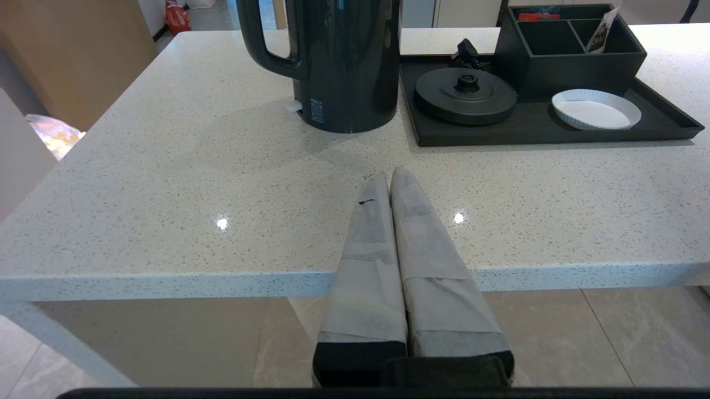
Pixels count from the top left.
Work out whether the spot at (211, 261) or the spot at (575, 300) is the more distant one.
A: the spot at (211, 261) B: the spot at (575, 300)

B

Work out whether the spot at (39, 147) or the kettle at (343, 60) is the more distant one.
A: the spot at (39, 147) B: the kettle at (343, 60)

A

Work out whether the spot at (657, 110) or the spot at (659, 377) is the more distant one.
A: the spot at (657, 110) B: the spot at (659, 377)

B

Work out whether the spot at (371, 65) or the spot at (280, 322) is the more distant one.
A: the spot at (371, 65) B: the spot at (280, 322)

B

I want to know how far the spot at (575, 300) is from the kettle at (343, 60).
A: 254.5 centimetres B: 123.7 centimetres

B

